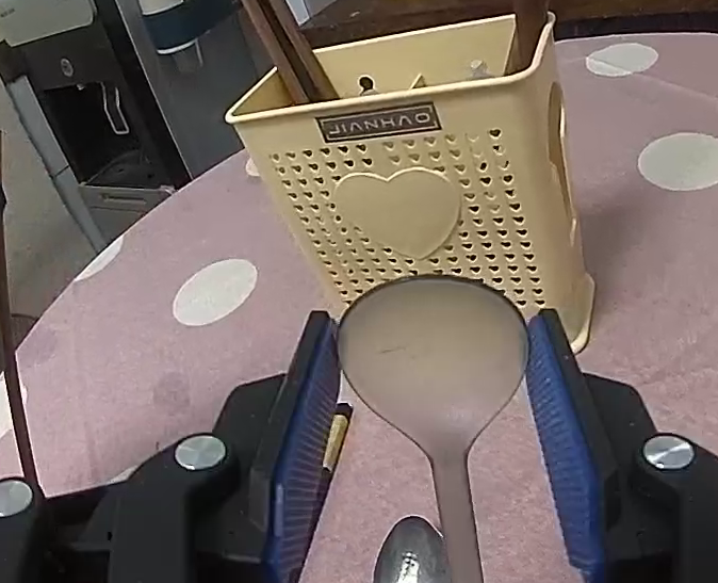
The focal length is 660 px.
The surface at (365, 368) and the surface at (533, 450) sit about 0.18 m from each other.
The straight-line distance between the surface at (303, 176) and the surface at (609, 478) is 0.23 m.
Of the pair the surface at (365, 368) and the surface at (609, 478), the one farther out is the surface at (365, 368).
